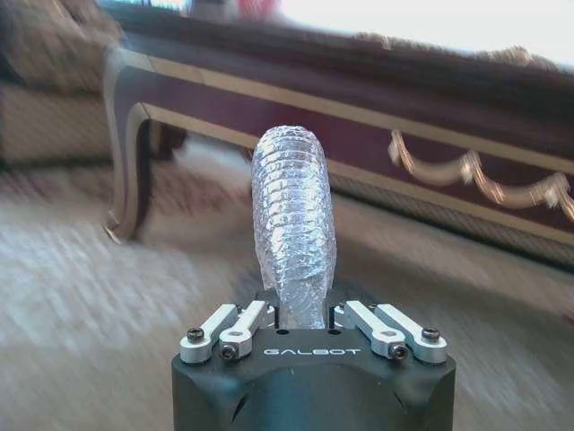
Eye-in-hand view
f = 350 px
Question: How far does the camera sit from the spot at pixel (434, 59)?
A: 17.1 inches
B: 8.9 inches
C: 64.2 inches
D: 33.2 inches
Answer: A

Question: From the camera, how far is the spot at pixel (572, 143)?
A: 5.3 inches
B: 16.6 inches
C: 29.3 inches
D: 9.4 inches
Answer: B

Question: Distance from camera to the spot at pixel (344, 41): does it exceed 7 inches?
A: No
B: Yes
Answer: B

Question: what is distance of the spot at pixel (375, 50) to the camera
A: 5.3 inches
B: 2.9 inches
C: 9.8 inches
D: 18.0 inches
Answer: D

Question: Compute the depth of the spot at pixel (493, 155) in camera coordinates.
A: 9.3 inches
B: 18.2 inches
Answer: B

Question: please estimate depth for the spot at pixel (468, 63)
A: 16.6 inches
B: 60.2 inches
C: 8.7 inches
D: 31.6 inches
Answer: A

